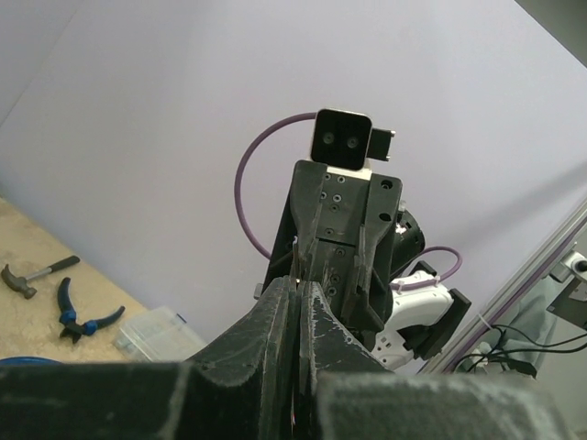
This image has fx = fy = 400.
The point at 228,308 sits 853 millimeters from the camera.
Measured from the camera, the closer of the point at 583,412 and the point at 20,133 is the point at 20,133.
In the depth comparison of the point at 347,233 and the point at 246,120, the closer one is the point at 347,233.
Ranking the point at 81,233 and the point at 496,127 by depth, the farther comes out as the point at 81,233.
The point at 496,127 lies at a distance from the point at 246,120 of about 495 millimeters.
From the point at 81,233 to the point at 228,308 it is 354 millimeters.
